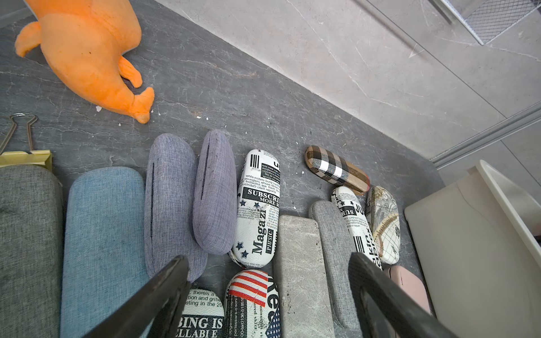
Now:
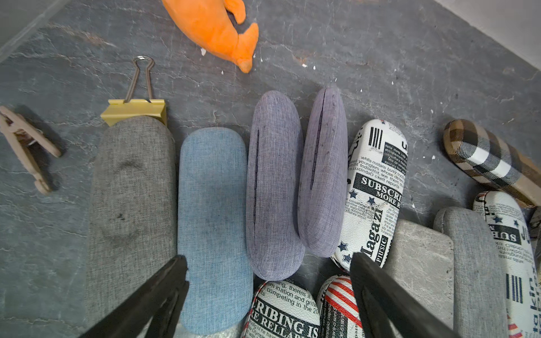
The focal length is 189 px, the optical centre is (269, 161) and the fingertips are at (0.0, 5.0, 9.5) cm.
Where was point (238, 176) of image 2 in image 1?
[135, 203]
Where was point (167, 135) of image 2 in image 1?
[53, 179]
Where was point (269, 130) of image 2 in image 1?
[162, 160]
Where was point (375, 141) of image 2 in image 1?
[254, 163]
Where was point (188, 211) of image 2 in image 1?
[77, 243]
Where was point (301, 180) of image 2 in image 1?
[195, 196]
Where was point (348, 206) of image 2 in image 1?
[240, 212]
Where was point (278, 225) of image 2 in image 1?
[174, 233]
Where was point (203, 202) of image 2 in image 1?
[95, 231]
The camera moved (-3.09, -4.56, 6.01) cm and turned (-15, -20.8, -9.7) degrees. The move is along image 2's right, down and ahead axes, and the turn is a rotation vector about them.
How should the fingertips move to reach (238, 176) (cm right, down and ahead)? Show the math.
In image 1: (135, 203)
Lens distortion: small
Corrected for the turn = (135, 203) rotated by (15, 20.8, 9.7) degrees = (220, 136)
Parallax in y = 136 - 176 = -40 px
Pixels from centre = 136 - 161 = -25 px
Depth = (focal length × move down - pixels from centre × move ahead) / parallax = (189 × (-4.56) - (-25) × 6.01) / (-40) = (-861.84 - (-150.25)) / (-40) = -711.59 / (-40) = 17.8 cm
Right of the camera = (x - centre x) × depth / focal length = (238 - 269) × 17.8 / 189 = -2.9 cm
Down from the camera = (y - centre y) × depth / focal length = (176 - 161) × 17.8 / 189 = 1.4 cm
From the fingertips = (right, down, depth) - fingertips = (-2.9, 1.4, 17.8) - (0.0, 5.0, 9.5) = (-2.9, -3.6, 8.3) cm
Between the fingers? no
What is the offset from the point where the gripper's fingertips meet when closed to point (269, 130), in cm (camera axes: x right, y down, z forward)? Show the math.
In image 1: (162, 160)
Lens distortion: small, but non-square pixels can throw off triangulation
Estimated depth ≈ 16.4 cm
Right of the camera ≈ 0.0 cm
Down from the camera ≈ -2.5 cm
From the fingertips = (right, down, depth) - fingertips = (0.0, -2.5, 16.4) - (0.0, 5.0, 9.5) = (0.0, -7.5, 6.9) cm
Between the fingers? no
